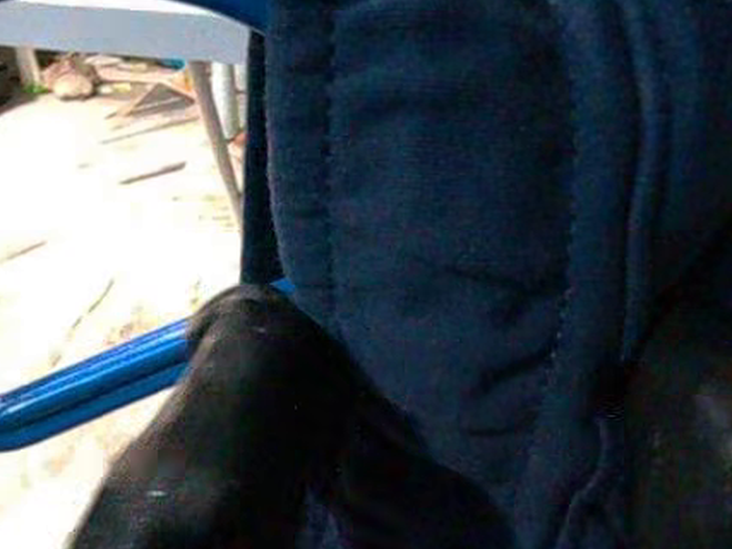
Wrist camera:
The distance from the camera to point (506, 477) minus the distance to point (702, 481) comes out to 0.023 metres.
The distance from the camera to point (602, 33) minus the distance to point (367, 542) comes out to -0.021 metres.
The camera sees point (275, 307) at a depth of 0.085 metres.
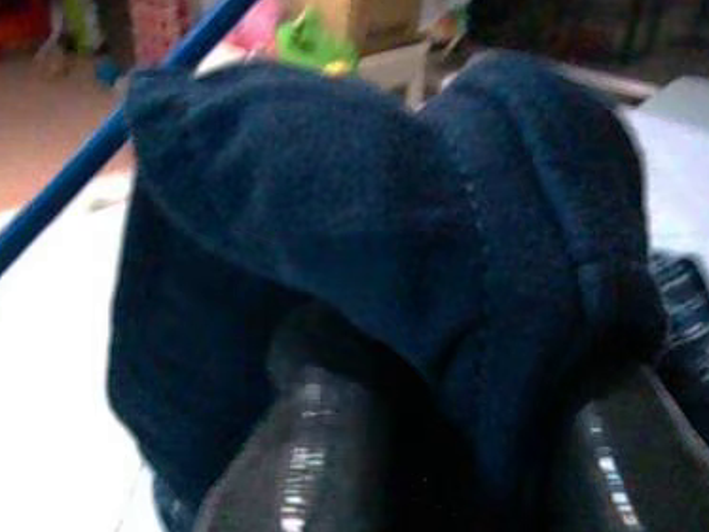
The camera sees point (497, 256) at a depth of 0.068 metres.
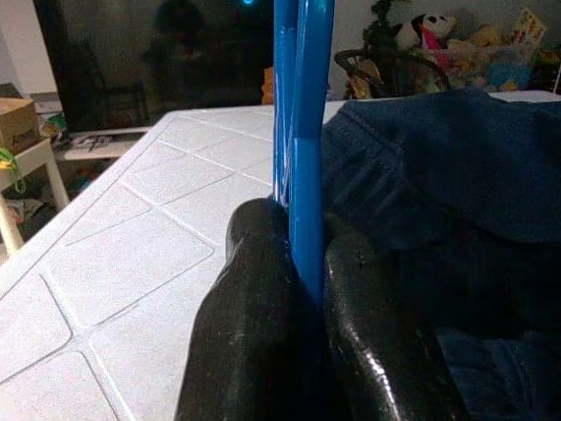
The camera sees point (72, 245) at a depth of 0.342 metres.
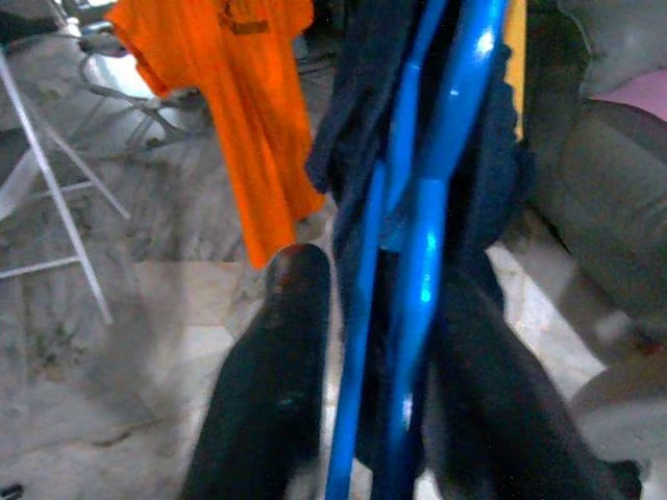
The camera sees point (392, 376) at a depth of 0.074 metres.
